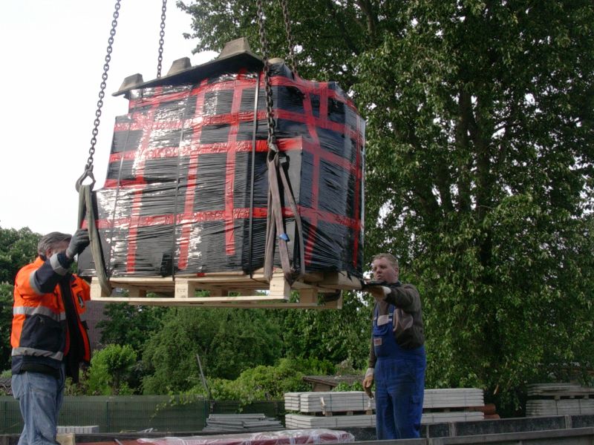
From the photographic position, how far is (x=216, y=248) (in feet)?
15.1

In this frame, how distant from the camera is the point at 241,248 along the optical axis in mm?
4543

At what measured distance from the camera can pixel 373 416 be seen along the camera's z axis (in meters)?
11.7

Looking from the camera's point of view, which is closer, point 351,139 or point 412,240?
point 351,139

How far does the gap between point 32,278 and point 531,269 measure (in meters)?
11.0

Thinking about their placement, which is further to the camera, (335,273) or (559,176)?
(559,176)

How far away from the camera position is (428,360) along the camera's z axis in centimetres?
1352

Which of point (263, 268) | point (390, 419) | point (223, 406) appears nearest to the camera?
point (263, 268)

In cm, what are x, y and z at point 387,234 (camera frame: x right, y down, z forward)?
(204, 28, 1464)

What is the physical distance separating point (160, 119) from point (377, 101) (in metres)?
8.98

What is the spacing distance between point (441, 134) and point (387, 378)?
9.83 metres

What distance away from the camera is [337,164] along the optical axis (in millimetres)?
4938

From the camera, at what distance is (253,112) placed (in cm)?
475

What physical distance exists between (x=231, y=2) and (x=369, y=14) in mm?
3787

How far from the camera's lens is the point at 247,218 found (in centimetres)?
459

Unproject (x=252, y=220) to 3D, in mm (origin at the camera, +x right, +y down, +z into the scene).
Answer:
(-316, -13, 4566)

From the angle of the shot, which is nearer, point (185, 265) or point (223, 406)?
point (185, 265)

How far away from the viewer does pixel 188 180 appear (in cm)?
476

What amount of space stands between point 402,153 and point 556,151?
3628mm

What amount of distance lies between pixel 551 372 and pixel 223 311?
17.7 metres

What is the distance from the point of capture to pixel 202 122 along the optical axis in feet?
15.9

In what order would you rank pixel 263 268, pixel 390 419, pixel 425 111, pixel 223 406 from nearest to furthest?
pixel 263 268
pixel 390 419
pixel 425 111
pixel 223 406

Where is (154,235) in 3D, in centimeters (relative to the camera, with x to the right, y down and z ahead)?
(-106, 10, 480)
